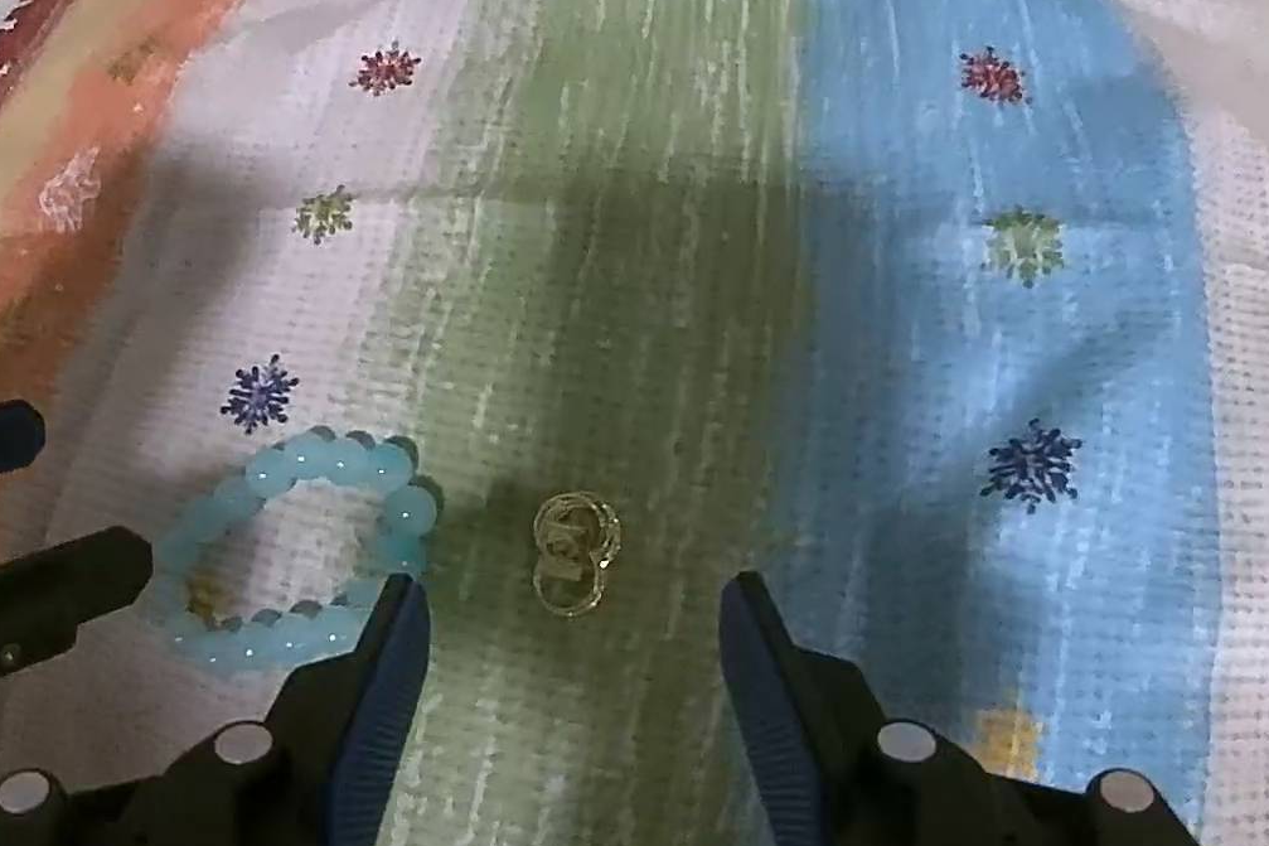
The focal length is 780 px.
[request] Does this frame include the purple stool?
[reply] No
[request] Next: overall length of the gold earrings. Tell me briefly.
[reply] I make the gold earrings about 1.1 in.
